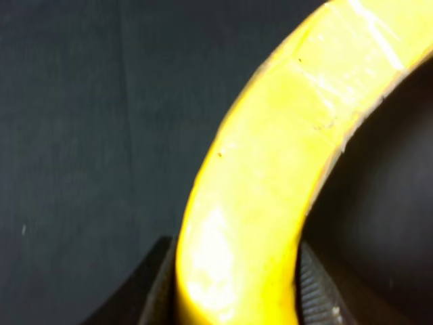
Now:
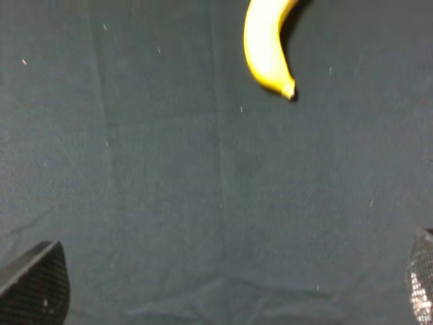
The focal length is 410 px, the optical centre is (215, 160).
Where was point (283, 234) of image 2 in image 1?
out of view
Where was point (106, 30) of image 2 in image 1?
out of view
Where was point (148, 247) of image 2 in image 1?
out of view
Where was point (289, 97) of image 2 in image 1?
out of view
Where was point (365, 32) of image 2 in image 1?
out of view
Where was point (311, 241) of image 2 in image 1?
out of view
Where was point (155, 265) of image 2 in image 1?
out of view
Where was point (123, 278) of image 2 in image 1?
out of view
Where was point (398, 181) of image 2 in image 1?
out of view
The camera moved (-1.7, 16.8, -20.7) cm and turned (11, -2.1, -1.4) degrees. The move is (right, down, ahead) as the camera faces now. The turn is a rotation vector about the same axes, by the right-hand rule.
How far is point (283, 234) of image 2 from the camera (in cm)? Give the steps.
In image 1: out of view, so can't triangulate
Estimated depth ≈ 34.0 cm
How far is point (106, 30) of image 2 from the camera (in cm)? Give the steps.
In image 1: out of view, so can't triangulate
Estimated depth ≈ 40.7 cm
